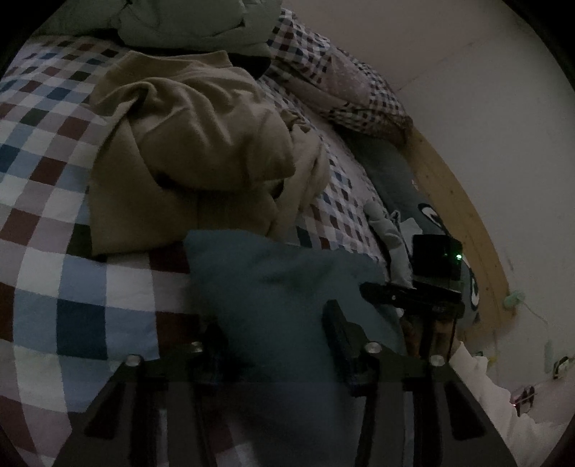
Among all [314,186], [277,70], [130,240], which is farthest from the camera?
[277,70]

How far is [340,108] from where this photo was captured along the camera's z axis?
0.71 m

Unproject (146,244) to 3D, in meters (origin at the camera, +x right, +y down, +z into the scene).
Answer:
(-0.073, -0.002, 0.103)

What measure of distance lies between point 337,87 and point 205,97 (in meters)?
0.76

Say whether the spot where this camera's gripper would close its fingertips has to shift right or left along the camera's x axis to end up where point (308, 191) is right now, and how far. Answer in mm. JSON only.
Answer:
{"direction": "right", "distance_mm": 25}

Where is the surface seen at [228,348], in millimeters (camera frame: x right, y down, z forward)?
(-25, 45, 92)

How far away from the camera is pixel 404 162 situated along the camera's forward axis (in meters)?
0.90

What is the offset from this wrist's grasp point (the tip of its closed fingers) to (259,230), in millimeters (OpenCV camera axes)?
(-16, -48, 26)

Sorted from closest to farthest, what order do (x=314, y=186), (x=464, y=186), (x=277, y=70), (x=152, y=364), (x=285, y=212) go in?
(x=152, y=364) → (x=285, y=212) → (x=314, y=186) → (x=277, y=70) → (x=464, y=186)

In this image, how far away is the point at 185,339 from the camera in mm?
93

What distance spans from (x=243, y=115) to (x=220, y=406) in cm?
14.9

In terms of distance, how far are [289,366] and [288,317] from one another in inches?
0.97

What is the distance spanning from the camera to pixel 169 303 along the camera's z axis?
0.320 feet

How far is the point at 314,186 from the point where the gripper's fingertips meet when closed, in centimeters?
12.5

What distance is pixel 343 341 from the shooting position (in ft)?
0.30

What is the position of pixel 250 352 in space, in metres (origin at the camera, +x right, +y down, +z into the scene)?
(-0.014, 0.046, 0.092)

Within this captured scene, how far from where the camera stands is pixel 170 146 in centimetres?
9.2

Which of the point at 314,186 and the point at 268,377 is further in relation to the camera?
the point at 314,186

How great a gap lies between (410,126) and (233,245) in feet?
3.92

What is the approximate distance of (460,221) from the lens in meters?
0.79

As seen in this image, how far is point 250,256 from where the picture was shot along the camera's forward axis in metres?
0.11

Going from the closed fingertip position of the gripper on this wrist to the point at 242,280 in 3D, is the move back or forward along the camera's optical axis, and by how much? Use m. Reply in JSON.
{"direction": "back", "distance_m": 0.027}

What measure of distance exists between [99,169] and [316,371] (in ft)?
0.47

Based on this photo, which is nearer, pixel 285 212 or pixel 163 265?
pixel 163 265

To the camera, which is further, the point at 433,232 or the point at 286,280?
the point at 433,232

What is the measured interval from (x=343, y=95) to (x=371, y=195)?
1.302ft

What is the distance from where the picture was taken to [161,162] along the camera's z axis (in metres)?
0.09
